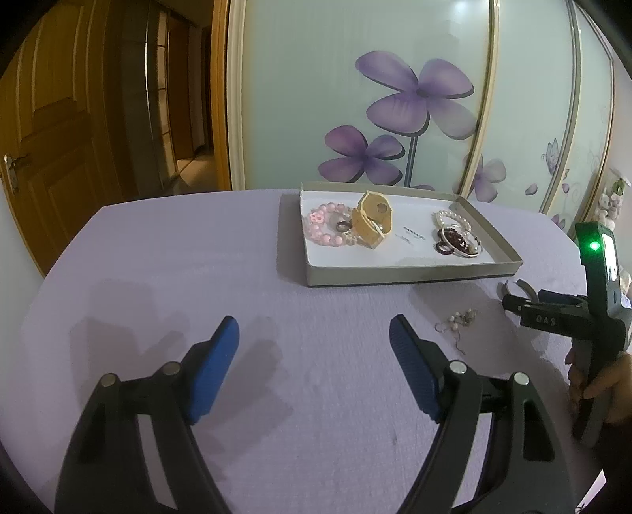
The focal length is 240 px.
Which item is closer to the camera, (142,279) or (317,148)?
(142,279)

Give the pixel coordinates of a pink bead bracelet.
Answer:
(326,229)

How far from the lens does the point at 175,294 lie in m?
0.208

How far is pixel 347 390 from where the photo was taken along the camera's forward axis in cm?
15.4

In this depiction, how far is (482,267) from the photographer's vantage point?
0.236 meters

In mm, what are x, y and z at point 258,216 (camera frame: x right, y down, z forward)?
(-76, -57, 320)

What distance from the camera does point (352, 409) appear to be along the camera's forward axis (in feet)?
0.470

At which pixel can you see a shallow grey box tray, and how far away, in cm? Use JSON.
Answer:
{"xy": [415, 273], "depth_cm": 22.8}

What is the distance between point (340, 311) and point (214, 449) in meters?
0.154

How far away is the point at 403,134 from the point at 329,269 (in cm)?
64.6

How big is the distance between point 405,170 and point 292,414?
78.5 centimetres

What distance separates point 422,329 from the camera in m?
0.197

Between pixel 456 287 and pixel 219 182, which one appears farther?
pixel 219 182

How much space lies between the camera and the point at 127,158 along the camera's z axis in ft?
4.107

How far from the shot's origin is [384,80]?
1.754 feet

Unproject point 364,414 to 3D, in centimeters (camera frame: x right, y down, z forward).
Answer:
(3.4, 10.7, 14.0)

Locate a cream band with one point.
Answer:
[373, 222]

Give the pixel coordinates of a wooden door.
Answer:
(47,138)

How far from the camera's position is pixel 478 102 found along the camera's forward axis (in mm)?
566

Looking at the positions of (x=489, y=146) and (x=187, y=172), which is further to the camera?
(x=187, y=172)

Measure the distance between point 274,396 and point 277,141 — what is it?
65.4cm
